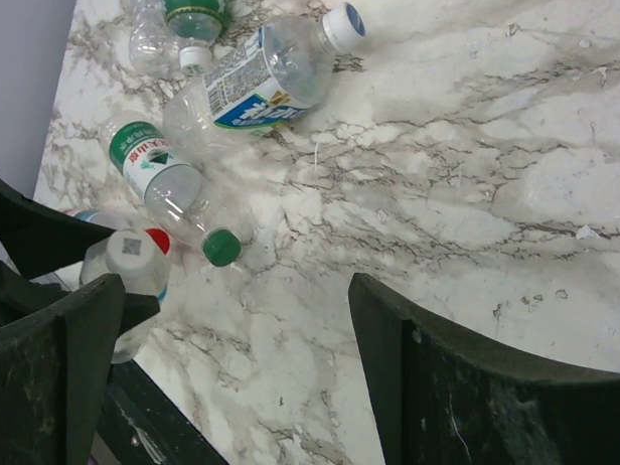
<question>Is the white cap seen at <340, 21> left or right of the robot hand?</question>
<answer>Right.</answer>
<question>I'm aiming for the bottle seen at <264, 85>: left or right from here?</question>
<answer>Right.</answer>
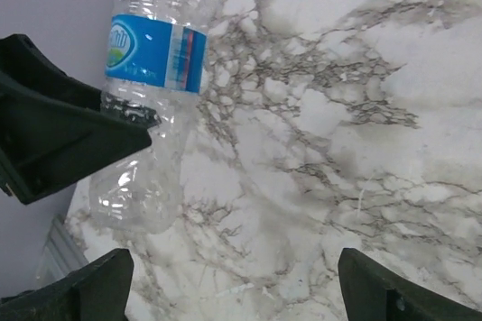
<question>Is the blue label left or right of the robot hand?</question>
<answer>Left.</answer>
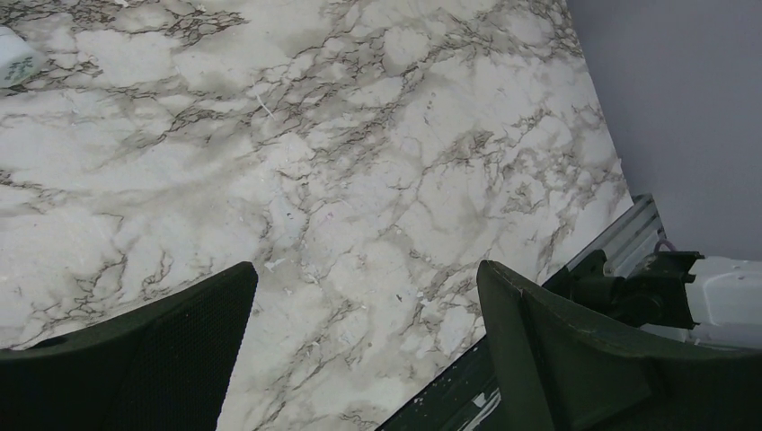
<question>Is the white cap left or right of the robot hand?</question>
<answer>Left.</answer>
